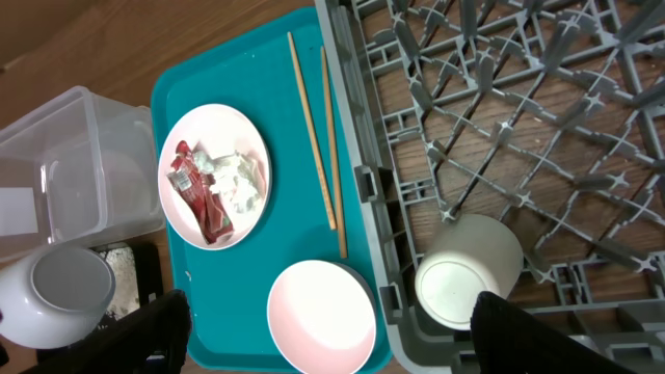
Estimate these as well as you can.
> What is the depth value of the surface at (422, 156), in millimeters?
341 mm
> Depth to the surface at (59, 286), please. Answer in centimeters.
35.9 cm
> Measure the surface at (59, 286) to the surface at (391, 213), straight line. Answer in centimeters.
36.1 cm
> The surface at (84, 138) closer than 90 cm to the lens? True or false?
true
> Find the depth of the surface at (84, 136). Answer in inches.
21.7 in
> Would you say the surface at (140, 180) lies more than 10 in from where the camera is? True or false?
true
